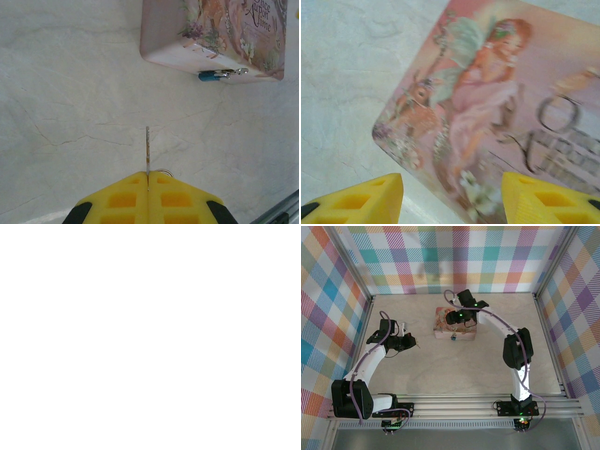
Tell me which of the pink illustrated tin seen at x=215, y=33 and the padlock seen at x=210, y=75 is more distant from the lens. Use a full sentence.
Of the pair the pink illustrated tin seen at x=215, y=33 and the padlock seen at x=210, y=75, the one farther out is the padlock.

What's the camera's distance to pixel x=15, y=197? Use a full sentence.
From where the picture was taken, pixel x=15, y=197 is about 16.8 centimetres away.

If you stretched a string from pixel x=79, y=173 straight to pixel x=15, y=197, how long would it be? Use a full sentence.
Pixel x=79, y=173 and pixel x=15, y=197 are 6.0 centimetres apart.

depth of pixel x=79, y=173
Use a full sentence.
Relative to the camera, pixel x=79, y=173 sits at a depth of 20.2 centimetres.

does the camera sit more than 70 centimetres from pixel x=191, y=160
no

How far is pixel x=178, y=160 from me, looking through this camera? Use a full sentence.
In this image, the depth of pixel x=178, y=160 is roughly 28.9 centimetres.

How far does pixel x=253, y=183 lie from the point of view of this shot? Use a full sentence.
Pixel x=253, y=183 appears at a camera distance of 43.3 centimetres.

